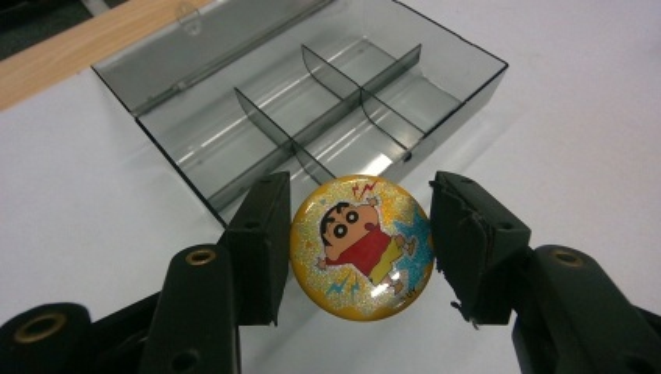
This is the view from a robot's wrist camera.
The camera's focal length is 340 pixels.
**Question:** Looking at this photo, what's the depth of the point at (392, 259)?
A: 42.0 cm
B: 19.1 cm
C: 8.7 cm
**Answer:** C

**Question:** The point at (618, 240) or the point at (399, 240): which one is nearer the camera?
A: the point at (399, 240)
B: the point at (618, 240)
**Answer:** A

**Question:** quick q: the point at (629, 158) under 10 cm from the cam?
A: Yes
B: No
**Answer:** B

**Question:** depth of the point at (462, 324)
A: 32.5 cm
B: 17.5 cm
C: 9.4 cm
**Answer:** B

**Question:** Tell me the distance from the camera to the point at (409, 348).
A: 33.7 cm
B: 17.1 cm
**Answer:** B

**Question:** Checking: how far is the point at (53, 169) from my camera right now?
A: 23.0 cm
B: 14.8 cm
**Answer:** A

